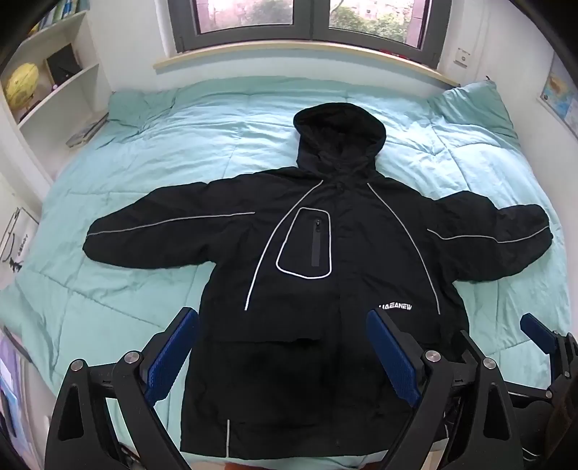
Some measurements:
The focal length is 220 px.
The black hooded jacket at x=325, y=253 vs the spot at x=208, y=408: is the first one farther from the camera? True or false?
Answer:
True
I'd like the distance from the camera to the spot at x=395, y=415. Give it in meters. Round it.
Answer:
About 0.24 meters
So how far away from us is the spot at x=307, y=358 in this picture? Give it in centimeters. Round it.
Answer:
About 30 centimeters
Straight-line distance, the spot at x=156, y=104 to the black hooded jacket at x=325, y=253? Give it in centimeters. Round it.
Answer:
About 96 centimeters
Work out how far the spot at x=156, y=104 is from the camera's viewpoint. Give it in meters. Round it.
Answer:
About 0.73 meters
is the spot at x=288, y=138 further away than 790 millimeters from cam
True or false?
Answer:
False
